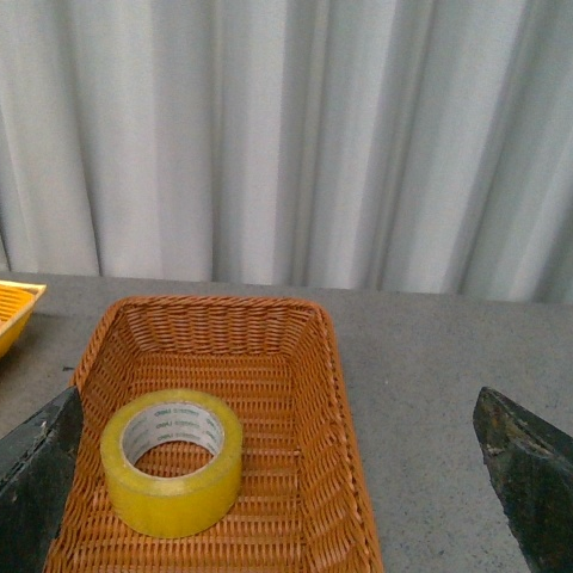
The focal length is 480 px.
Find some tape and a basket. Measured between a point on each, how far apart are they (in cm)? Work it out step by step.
Tape: at (166, 507), depth ≈ 32.7 cm
Basket: at (262, 355), depth ≈ 53.7 cm
Difference across the image ≈ 11.2 cm
Depth difference = 53.7 − 32.7 = 21.0 cm
Straight-line distance = √(difference across the image² + depth difference²) = √(11.2² + 21.0²) = 23.8 cm
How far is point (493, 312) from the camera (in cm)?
65.0
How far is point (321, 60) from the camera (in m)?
0.585
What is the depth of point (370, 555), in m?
0.287
